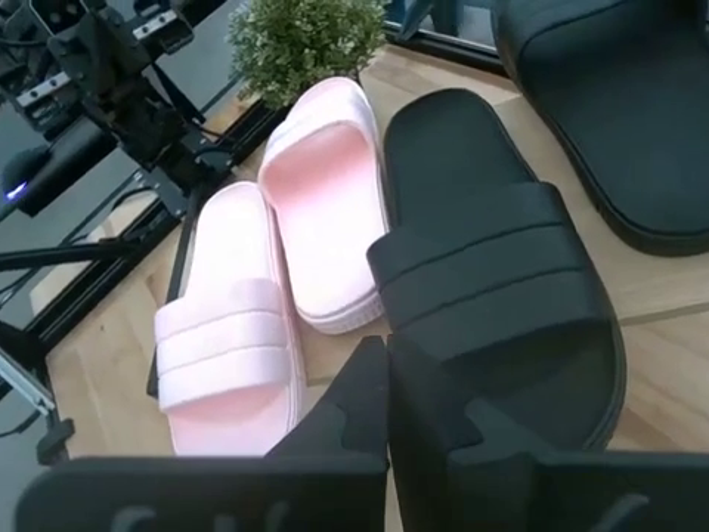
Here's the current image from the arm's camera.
* **real distance the spot at (697,136) to the spot at (499,213) (cm):** 12.3
* **the spot at (499,213) range from camera (cm):** 24.8
* **sensor-to-spot at (96,113) distance (cm):** 52.3
* **Distance (the spot at (415,169), the spot at (300,141)) (cm):** 9.1
* **the spot at (96,113) / the spot at (604,426) distance (cm):** 55.8
* **the spot at (291,194) distance from viewpoint (cm):** 36.7
